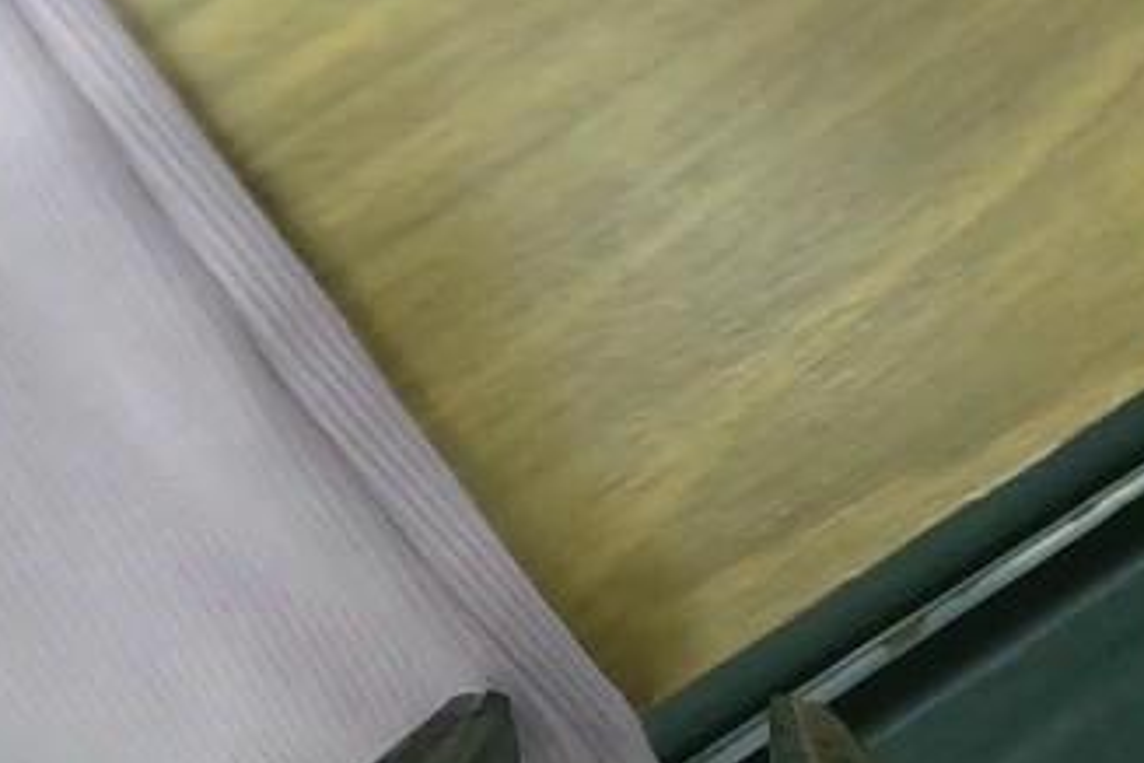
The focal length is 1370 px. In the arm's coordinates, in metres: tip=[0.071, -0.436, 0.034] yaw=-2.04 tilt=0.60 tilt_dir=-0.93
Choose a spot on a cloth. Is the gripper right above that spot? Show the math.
Cloth: pixel (19, 547)
Where the gripper would land: (603, 665)
Offset right in the image ≈ -0.062 m
Offset up in the image ≈ 0.020 m
Image right, in the arm's axes = (cos(yaw), sin(yaw)) = (cos(-2.04), sin(-2.04)) = (-0.452, -0.892)
Image up, in the arm's axes = (-sin(yaw), cos(yaw)) = (0.892, -0.452)
Move = offset right × image right + offset up × image up = -0.062 × (-0.452, -0.892) + 0.020 × (0.892, -0.452) = (0.046, 0.046) m
Target = tip + move = (0.071, -0.436) + (0.046, 0.046) = (0.117, -0.390) m
Length of the move = √(0.046² + 0.046²) = 0.065 m
Lined up (within 0.02 m)? 0.065 ≥ 0.02, so no
